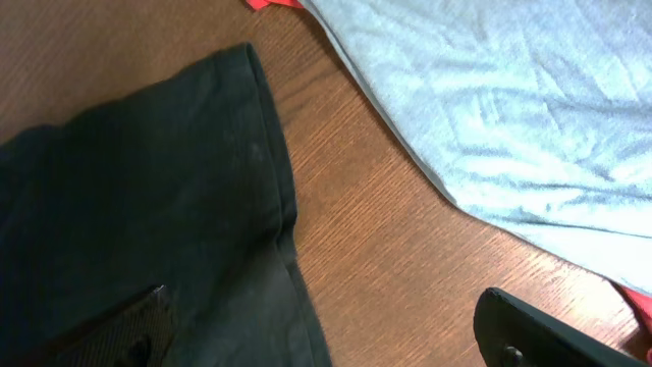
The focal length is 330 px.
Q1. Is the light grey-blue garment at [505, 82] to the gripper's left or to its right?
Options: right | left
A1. right

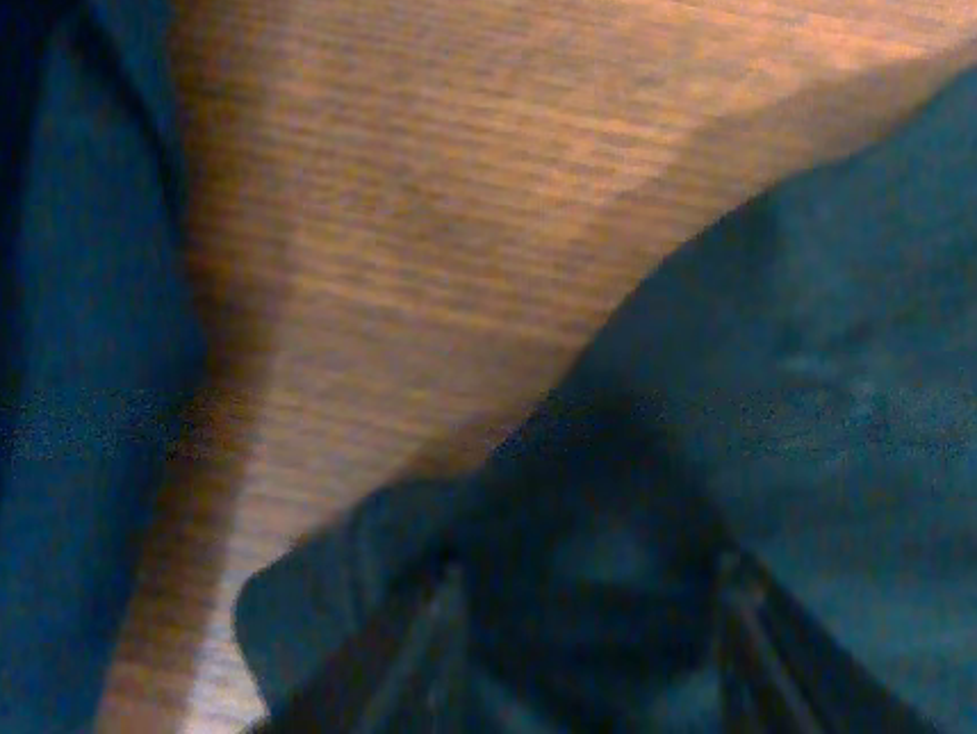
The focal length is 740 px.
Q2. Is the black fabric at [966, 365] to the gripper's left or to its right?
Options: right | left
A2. right

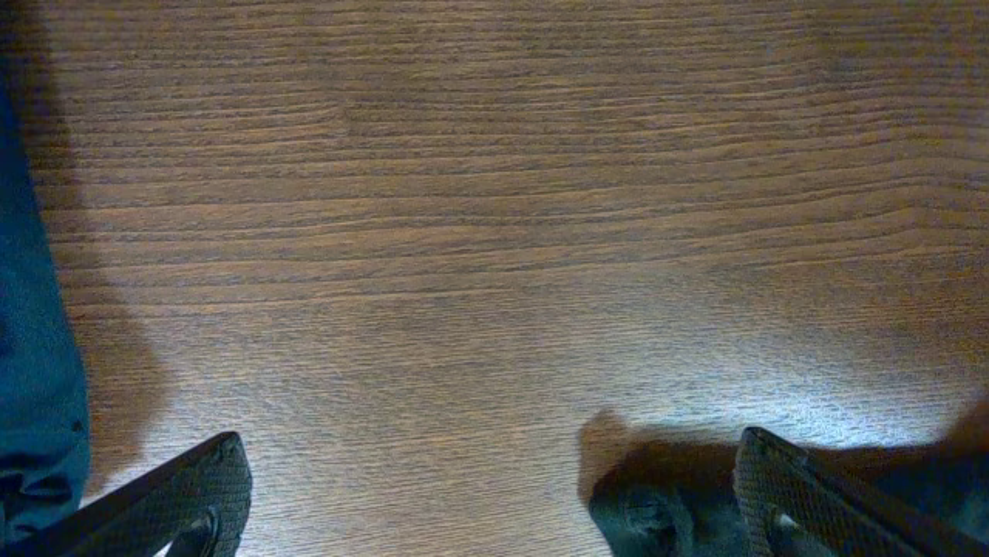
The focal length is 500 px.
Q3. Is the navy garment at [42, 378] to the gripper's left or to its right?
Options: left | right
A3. left

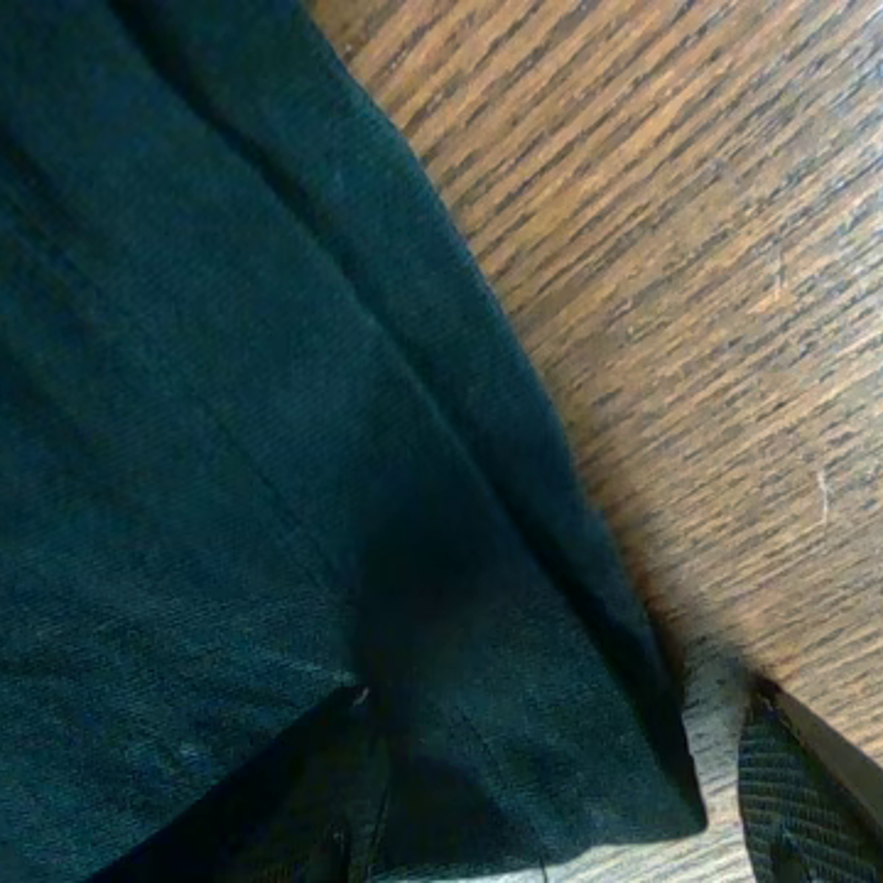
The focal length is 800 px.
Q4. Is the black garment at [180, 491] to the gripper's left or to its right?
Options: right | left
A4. left

